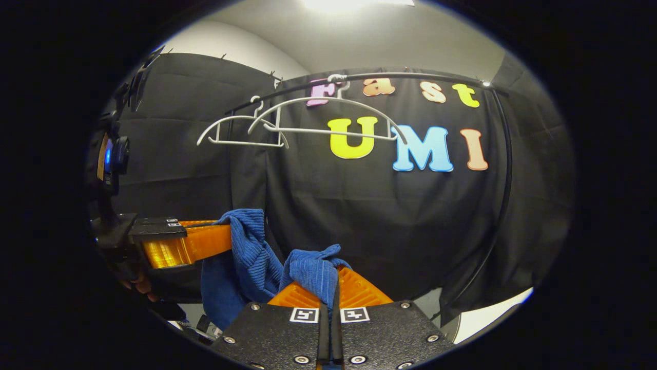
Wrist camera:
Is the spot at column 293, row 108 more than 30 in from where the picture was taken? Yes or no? Yes
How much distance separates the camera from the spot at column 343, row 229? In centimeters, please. 92.7 cm
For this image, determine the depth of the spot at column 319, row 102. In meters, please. 1.091 m
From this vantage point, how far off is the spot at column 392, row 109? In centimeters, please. 91.5 cm
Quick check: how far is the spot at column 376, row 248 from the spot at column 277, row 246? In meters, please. 0.695 m
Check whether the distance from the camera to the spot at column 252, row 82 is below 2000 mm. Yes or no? Yes
